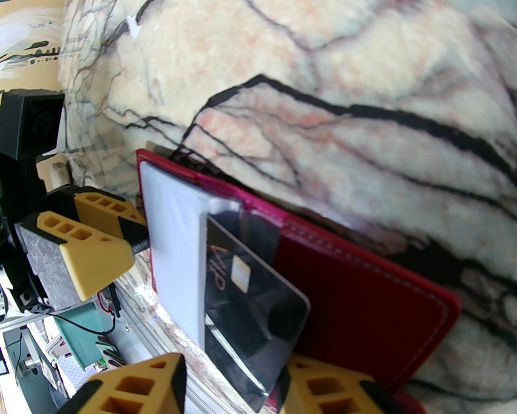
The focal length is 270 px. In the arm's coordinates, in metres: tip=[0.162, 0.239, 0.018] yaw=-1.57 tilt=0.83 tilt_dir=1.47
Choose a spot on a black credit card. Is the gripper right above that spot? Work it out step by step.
Black credit card: at (250, 299)
Going straight down, the gripper lands at: (244, 340)
Error right in the image ≈ 0.000 m
Error up in the image ≈ 0.021 m
Image right, in the arm's axes = (cos(yaw), sin(yaw)) = (cos(-1.57), sin(-1.57)) = (0.001, -1.000)
Image up, in the arm's axes = (-sin(yaw), cos(yaw)) = (1.000, 0.001)
Move = error right * image right + error up * image up = 0.000 * (0.001, -1.000) + 0.021 * (1.000, 0.001) = (0.021, 0.000) m
Goal = tip + move = (0.162, 0.239) + (0.021, 0.000) = (0.183, 0.239) m
Distance to move = sqrt(0.021^2 + 0.000^2) = 0.021 m
Lined up (within 0.02 m)? 0.021 >= 0.02, so no
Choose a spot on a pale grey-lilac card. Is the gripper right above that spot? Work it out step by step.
Pale grey-lilac card: at (173, 242)
Going straight down, the gripper lands at: (244, 340)
Error right in the image ≈ -0.054 m
Error up in the image ≈ 0.018 m
Image right, in the arm's axes = (cos(yaw), sin(yaw)) = (cos(-1.57), sin(-1.57)) = (0.001, -1.000)
Image up, in the arm's axes = (-sin(yaw), cos(yaw)) = (1.000, 0.001)
Move = error right * image right + error up * image up = -0.054 * (0.001, -1.000) + 0.018 * (1.000, 0.001) = (0.018, 0.054) m
Goal = tip + move = (0.162, 0.239) + (0.018, 0.054) = (0.180, 0.293) m
Distance to move = sqrt(0.018^2 + 0.054^2) = 0.057 m
Lined up (within 0.02 m)? 0.057 >= 0.02, so no
